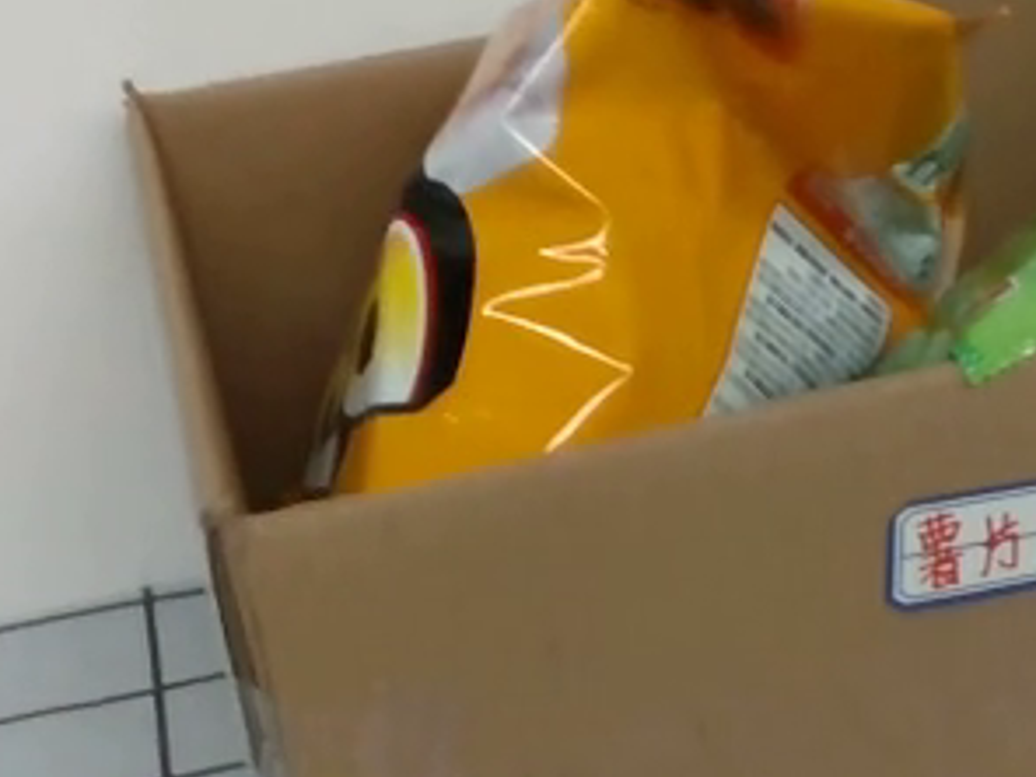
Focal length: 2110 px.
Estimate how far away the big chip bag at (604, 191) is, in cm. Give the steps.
Real size ~ 12.9 cm
Edges: (383, 243), (959, 110)
Size in the image = sqrt((959 - 383)**2 + (243 - 110)**2) = 591 px
Distance from the camera = focal length * real size / size in the image = 2110 * 12.9 / 591 = 46.1 cm
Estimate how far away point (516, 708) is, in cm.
40.7
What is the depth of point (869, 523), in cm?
40.8
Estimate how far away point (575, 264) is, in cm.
45.8
